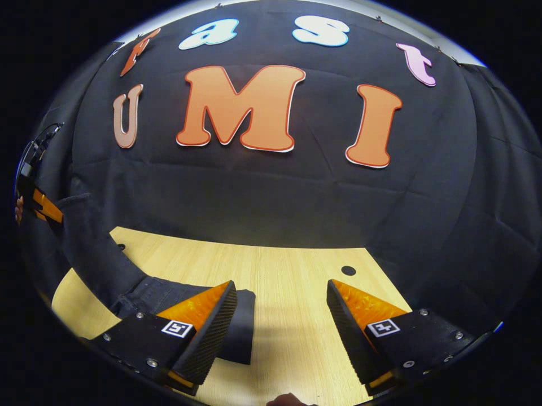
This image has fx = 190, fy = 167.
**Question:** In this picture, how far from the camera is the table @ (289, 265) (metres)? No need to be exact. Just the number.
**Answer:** 0.55

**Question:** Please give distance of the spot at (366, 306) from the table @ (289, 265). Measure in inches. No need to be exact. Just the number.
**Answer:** 19

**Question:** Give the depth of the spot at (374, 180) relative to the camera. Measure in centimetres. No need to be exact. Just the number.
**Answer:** 50

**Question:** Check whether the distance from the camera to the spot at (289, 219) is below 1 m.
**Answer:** yep

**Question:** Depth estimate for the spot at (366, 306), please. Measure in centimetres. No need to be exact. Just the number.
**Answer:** 9

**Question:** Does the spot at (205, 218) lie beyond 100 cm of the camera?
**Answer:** nope

